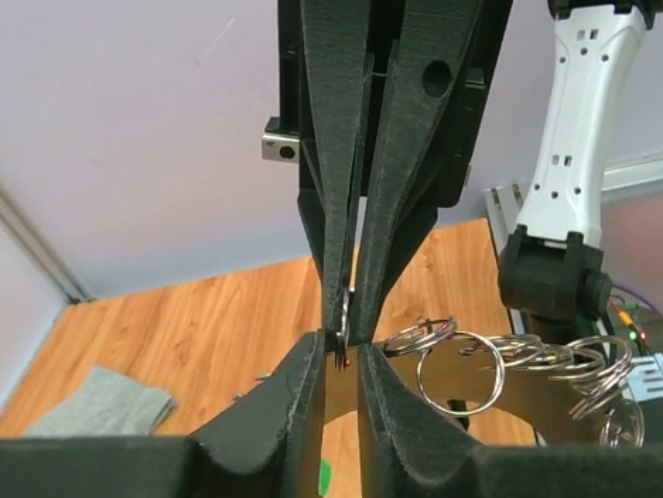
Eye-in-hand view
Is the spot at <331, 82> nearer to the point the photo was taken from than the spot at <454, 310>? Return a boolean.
True
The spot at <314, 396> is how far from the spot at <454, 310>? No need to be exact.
The straight-line distance between the spot at <454, 310> and the spot at <314, 396> is 569 mm.
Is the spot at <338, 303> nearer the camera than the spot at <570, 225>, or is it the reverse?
Between the spot at <338, 303> and the spot at <570, 225>, the lens is nearest to the spot at <338, 303>.
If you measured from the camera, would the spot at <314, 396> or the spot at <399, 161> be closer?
In this photo, of the spot at <314, 396> and the spot at <399, 161>, the one closer to the camera is the spot at <314, 396>.
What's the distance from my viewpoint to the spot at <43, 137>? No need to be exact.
Measured from the camera, the spot at <43, 137> is 815 mm away.
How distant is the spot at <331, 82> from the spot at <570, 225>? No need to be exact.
The distance of the spot at <570, 225> from the spot at <331, 82> is about 360 mm.
